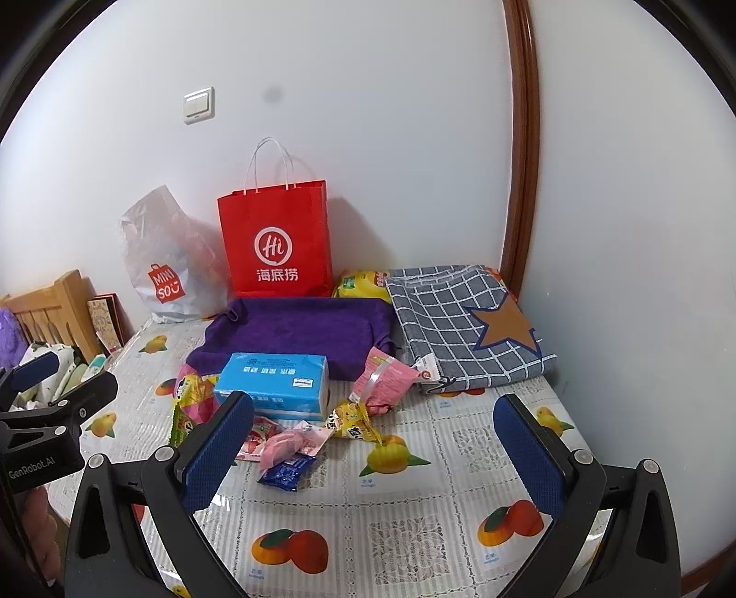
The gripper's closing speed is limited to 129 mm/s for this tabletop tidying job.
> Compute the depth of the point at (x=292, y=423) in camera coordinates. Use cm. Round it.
Roughly 36 cm.
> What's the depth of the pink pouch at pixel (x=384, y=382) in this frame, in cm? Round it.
Roughly 36 cm.
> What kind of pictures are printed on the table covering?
The table covering is printed with pictures of fruit.
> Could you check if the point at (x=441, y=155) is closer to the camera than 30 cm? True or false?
False.
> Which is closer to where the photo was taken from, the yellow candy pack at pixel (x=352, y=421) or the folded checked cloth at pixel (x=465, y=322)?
The yellow candy pack.
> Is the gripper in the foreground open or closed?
The gripper is open.
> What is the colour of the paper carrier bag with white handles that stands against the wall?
The paper carrier bag is red.
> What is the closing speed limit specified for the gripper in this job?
129 mm/s
